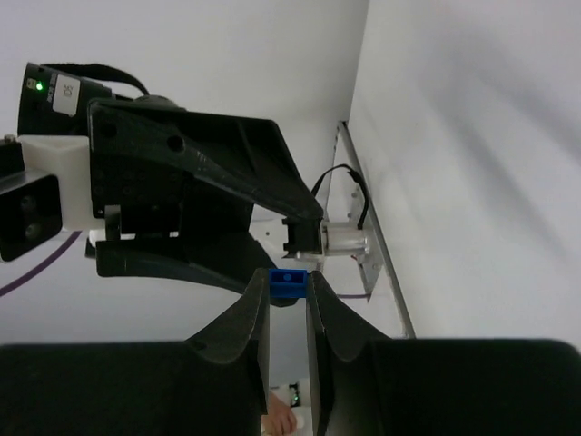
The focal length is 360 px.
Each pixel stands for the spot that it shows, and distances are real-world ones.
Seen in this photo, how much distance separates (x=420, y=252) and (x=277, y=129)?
0.310 meters

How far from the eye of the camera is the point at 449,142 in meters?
0.378

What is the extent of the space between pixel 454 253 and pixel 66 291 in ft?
4.285

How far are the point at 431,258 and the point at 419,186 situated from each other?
0.304 ft

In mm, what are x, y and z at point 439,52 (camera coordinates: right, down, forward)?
(157, -188, 390)

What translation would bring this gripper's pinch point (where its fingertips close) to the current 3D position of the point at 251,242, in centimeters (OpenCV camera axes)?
(-2.9, -0.8, 9.8)

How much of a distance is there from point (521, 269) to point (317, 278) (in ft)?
0.756

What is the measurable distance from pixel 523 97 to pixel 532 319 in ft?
0.558

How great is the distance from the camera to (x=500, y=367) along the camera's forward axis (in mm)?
32

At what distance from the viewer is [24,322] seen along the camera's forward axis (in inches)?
52.95

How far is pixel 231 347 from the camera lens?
7.0 cm

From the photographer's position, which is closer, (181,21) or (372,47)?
(372,47)

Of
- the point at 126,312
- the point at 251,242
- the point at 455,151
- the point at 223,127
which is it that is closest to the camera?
the point at 223,127

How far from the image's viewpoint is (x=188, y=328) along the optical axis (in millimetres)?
1496

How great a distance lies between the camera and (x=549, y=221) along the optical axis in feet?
0.823

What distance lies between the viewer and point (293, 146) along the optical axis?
3.077ft

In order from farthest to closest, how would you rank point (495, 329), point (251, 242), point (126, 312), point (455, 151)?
point (126, 312), point (455, 151), point (495, 329), point (251, 242)

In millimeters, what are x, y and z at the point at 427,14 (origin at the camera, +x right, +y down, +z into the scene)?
(153, -244, 415)

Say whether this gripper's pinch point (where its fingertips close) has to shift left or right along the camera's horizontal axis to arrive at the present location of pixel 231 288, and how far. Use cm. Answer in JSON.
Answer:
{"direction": "left", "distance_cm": 3.5}

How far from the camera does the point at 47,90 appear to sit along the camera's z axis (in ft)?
0.755

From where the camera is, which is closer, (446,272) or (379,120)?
(446,272)

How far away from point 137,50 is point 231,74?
19.4 centimetres

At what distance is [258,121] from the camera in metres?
0.220

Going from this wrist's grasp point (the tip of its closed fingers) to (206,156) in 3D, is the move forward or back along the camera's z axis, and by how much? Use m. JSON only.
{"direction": "forward", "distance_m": 0.031}

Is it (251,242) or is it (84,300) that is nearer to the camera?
(251,242)

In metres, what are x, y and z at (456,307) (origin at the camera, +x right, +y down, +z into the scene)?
(0.170, 0.091, 0.380)

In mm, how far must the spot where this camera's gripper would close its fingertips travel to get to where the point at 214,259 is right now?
87
